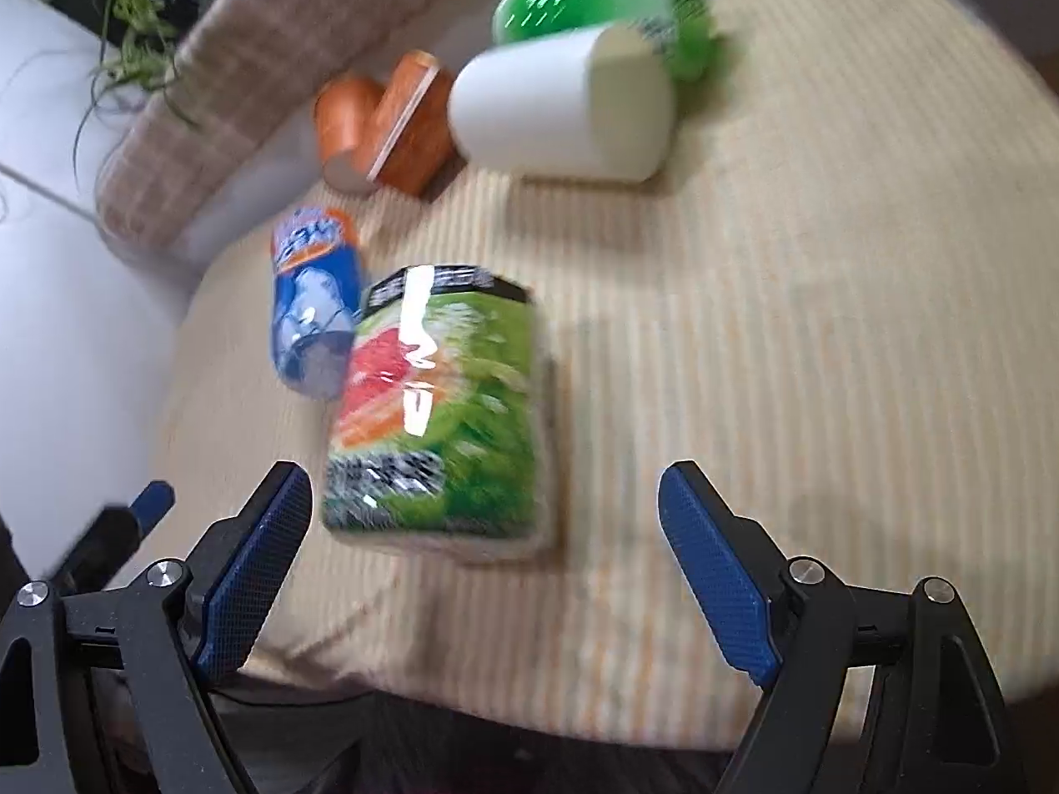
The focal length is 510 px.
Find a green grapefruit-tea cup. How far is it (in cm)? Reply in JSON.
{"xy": [440, 407], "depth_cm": 16.4}
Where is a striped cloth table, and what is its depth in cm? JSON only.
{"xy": [869, 317], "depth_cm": 14.8}
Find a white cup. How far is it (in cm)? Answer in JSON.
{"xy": [562, 107], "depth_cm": 19.8}
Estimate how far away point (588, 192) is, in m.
0.259
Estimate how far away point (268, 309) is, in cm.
45.3
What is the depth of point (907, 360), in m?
0.133
